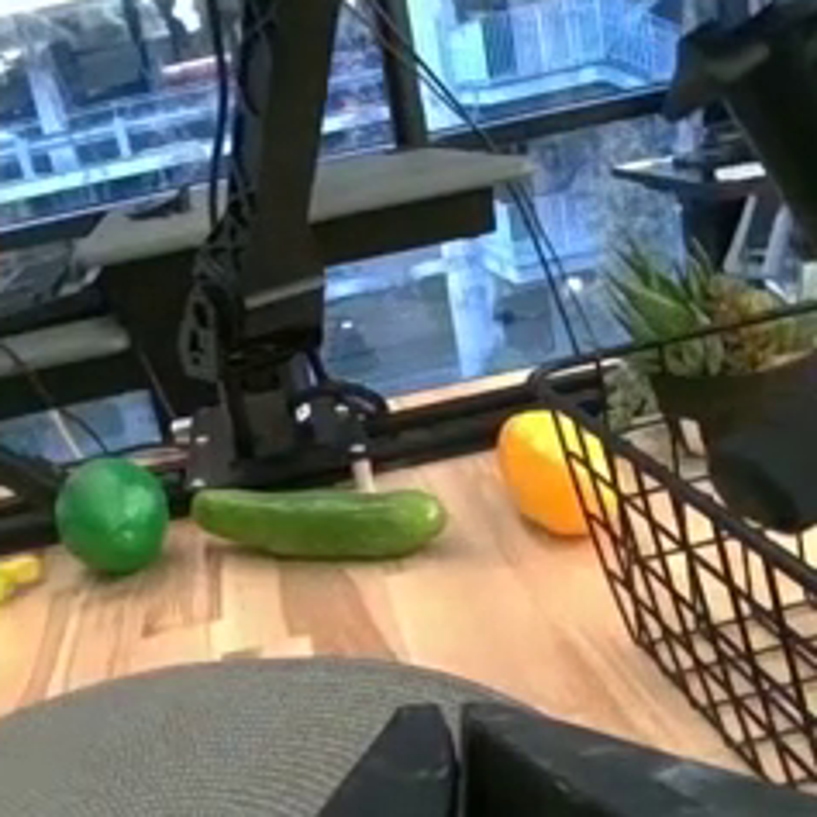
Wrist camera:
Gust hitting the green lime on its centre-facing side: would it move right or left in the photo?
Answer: left
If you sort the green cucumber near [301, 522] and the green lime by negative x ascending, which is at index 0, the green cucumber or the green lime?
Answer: the green cucumber
